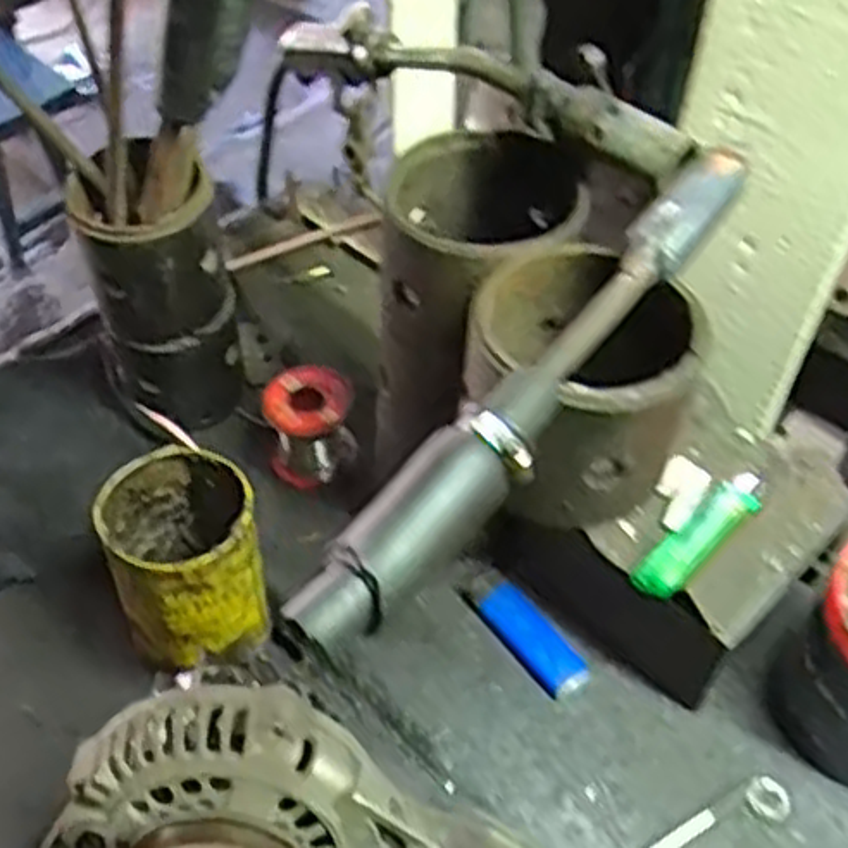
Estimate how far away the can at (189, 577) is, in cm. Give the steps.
Edges: (160, 447), (226, 656)
Real size ≈ 11.4 cm
Apparent size = √((226 - 160)² + (656 - 447)²) = 219 px
Focal length ≈ 1050 px
Distance from the camera = focal length · real size / apparent size = 1050 · 11.4 / 219 = 54.7 cm
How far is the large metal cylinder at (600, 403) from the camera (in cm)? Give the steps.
Edges: (581, 242), (581, 530)
Real size ≈ 11.7 cm
Apparent size = 530 - 242 = 288 px
Distance from the camera = focal length · real size / apparent size = 1050 · 11.7 / 288 = 42.7 cm
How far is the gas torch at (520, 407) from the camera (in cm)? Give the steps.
Edges: (744, 164), (309, 641)
Real size ≈ 22.7 cm
Apparent size = √((744 - 309)² + (641 - 164)²) = 646 px
Distance from the camera = focal length · real size / apparent size = 1050 · 22.7 / 646 = 36.9 cm
